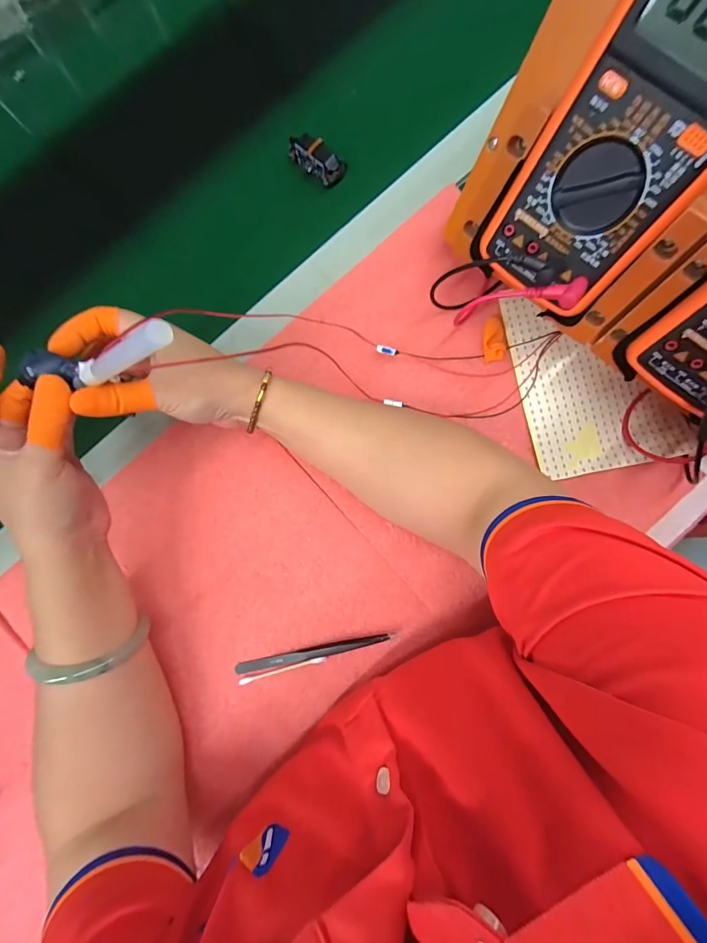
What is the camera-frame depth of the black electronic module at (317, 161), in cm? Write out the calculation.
Opposite edges: (290, 136), (340, 181)
Actual size across the line of sight ≈ 6.1 cm
Size in the image = √((340 - 290)² + (181 - 136)²) = 67 px
Focal length ≈ 380 px
Distance = focal length · actual size / size in the image = 380 · 6.1 / 67 = 34.6 cm
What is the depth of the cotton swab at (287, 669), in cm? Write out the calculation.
Opposite edges: (238, 682), (326, 657)
Actual size across the line of sight ≈ 7.5 cm
Size in the image = √((326 - 238)² + (682 - 657)²) = 91 px
Distance = focal length · actual size / size in the image = 380 · 7.5 / 91 = 31.3 cm
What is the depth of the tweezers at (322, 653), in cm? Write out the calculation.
Opposite edges: (235, 671), (389, 636)
Actual size across the line of sight ≈ 13.0 cm
Size in the image = √((389 - 235)² + (671 - 636)²) = 158 px
Distance = focal length · actual size / size in the image = 380 · 13.0 / 158 = 31.3 cm
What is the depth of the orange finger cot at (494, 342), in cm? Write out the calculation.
Opposite edges: (492, 317), (496, 362)
Actual size across the line of sight ≈ 3.8 cm
Size in the image = √((496 - 492)² + (362 - 317)²) = 45 px
Distance = focal length · actual size / size in the image = 380 · 3.8 / 45 = 32.1 cm
